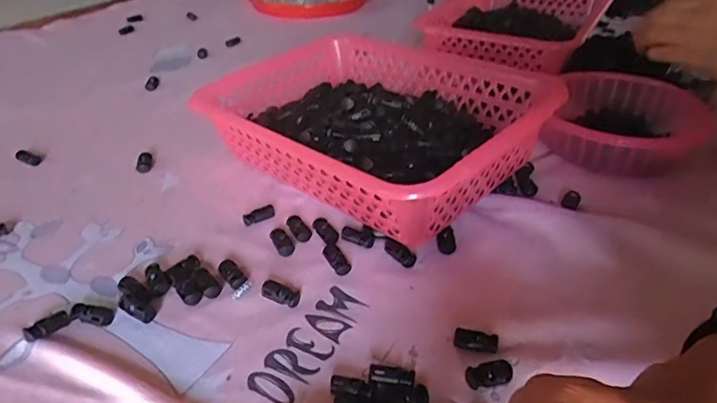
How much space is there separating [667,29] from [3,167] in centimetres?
66.3

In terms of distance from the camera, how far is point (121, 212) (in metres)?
0.489

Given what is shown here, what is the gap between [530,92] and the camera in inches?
19.35

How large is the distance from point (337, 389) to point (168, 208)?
254 mm

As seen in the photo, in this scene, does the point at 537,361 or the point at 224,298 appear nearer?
the point at 537,361

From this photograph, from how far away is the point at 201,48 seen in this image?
0.835 metres

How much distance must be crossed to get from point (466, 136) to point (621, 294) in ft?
0.577

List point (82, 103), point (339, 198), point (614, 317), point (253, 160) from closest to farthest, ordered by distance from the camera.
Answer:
1. point (614, 317)
2. point (339, 198)
3. point (253, 160)
4. point (82, 103)

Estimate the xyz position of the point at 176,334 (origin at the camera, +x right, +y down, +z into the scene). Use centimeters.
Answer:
(-12.2, 8.9, 37.0)

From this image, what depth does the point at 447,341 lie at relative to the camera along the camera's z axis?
0.365 metres

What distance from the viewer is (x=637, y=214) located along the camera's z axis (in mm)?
464

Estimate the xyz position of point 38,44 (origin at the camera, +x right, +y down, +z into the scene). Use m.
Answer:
(-0.484, -0.237, 0.840)

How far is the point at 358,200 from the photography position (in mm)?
427

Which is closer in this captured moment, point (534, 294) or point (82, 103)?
point (534, 294)

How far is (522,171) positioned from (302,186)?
0.677 ft

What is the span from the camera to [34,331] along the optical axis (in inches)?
14.23

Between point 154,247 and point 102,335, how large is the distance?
0.095 meters

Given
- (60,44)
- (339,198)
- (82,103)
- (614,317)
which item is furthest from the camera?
(60,44)

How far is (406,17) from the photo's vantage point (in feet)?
3.448

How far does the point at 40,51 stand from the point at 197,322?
2.100ft

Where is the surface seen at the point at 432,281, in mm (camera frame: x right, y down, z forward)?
(55, 59, 411)

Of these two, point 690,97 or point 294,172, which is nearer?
point 294,172

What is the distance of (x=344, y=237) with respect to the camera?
0.450 metres
